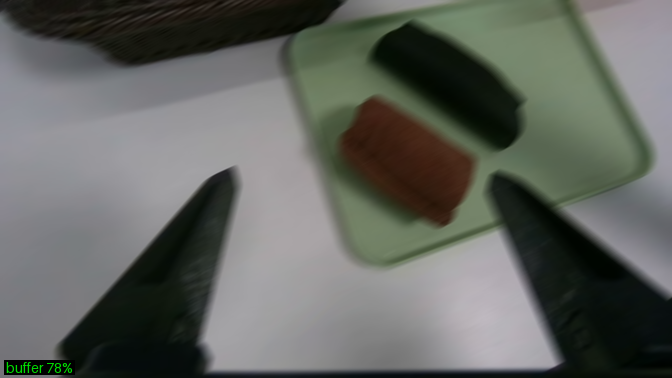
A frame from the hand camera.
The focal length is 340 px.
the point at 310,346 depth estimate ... 12 in.
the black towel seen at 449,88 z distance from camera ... 14 in.
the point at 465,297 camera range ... 13 in.
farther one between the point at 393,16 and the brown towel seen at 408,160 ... The point at 393,16.
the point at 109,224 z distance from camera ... 12 in.
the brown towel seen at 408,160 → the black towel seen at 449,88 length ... 4 in.
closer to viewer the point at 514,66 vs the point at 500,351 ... The point at 500,351.
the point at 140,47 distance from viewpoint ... 12 in.
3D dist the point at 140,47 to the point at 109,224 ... 6 in.
